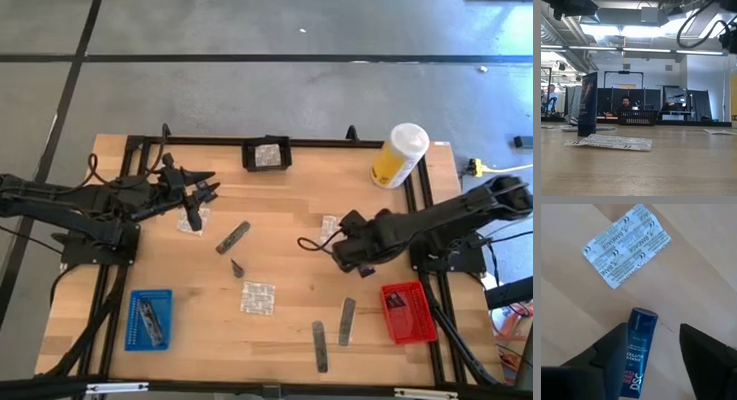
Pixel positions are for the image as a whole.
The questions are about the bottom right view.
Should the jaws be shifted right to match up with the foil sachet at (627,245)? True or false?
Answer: false
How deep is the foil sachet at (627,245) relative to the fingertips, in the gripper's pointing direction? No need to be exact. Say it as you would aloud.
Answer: eleven centimetres
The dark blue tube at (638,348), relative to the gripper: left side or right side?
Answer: left
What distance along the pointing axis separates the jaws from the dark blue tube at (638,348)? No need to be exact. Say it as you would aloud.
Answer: five centimetres
